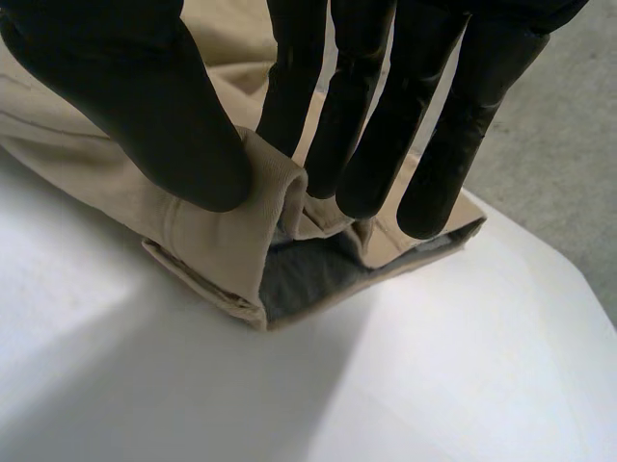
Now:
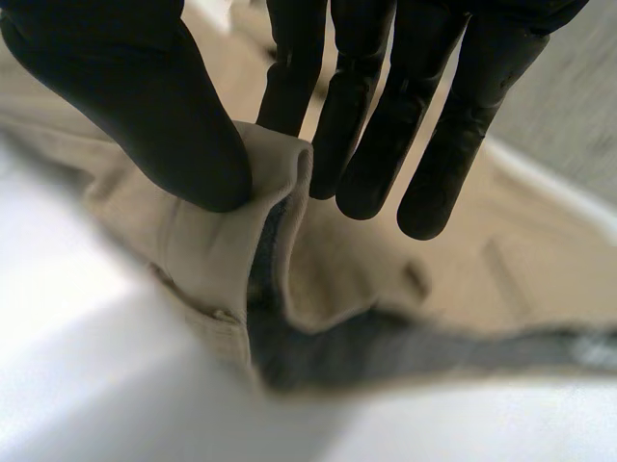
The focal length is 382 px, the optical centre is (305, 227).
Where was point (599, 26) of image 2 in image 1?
out of view
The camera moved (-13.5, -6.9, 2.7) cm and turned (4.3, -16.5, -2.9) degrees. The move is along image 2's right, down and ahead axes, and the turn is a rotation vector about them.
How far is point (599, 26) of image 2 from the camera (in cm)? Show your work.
In image 1: out of view, so can't triangulate
Estimated depth ~ 53.8 cm
